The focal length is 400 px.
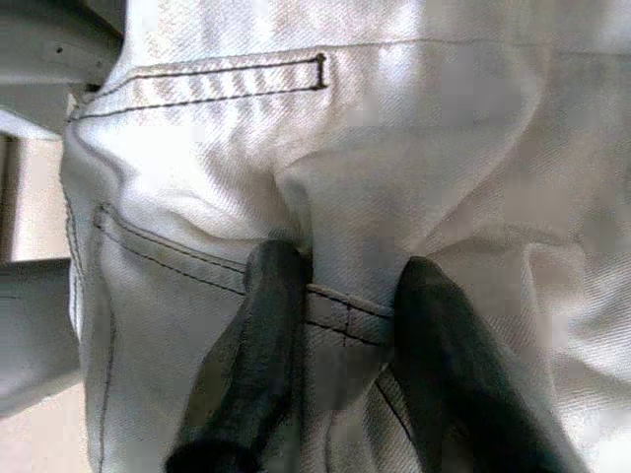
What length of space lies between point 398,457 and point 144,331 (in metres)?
0.073

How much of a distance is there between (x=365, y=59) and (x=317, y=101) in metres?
0.013

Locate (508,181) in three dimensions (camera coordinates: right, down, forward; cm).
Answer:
(4.6, -1.2, 9.5)

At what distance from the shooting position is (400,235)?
0.080m

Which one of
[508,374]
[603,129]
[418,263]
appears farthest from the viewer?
[603,129]

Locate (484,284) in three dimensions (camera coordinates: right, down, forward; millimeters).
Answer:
(40, 12, 93)

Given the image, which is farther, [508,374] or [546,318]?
[546,318]

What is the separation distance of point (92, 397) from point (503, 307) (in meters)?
0.116

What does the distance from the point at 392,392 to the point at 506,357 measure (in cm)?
2.6

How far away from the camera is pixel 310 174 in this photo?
86mm

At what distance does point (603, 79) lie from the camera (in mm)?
98

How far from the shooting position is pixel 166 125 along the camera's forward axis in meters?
0.096

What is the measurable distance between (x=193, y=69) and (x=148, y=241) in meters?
0.049

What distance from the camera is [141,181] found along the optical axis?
0.358 ft

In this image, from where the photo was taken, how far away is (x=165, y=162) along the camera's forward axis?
0.332 feet

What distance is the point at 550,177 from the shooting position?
0.322 feet

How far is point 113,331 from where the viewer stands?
0.115 metres

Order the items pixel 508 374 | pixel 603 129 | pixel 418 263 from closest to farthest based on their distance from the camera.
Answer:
pixel 508 374 < pixel 418 263 < pixel 603 129

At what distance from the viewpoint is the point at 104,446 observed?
0.112 m

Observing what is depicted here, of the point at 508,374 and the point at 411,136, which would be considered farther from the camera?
the point at 411,136

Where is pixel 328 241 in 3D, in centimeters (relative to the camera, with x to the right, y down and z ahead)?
(0.3, 0.2, 7.9)

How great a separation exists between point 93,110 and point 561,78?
12.1cm
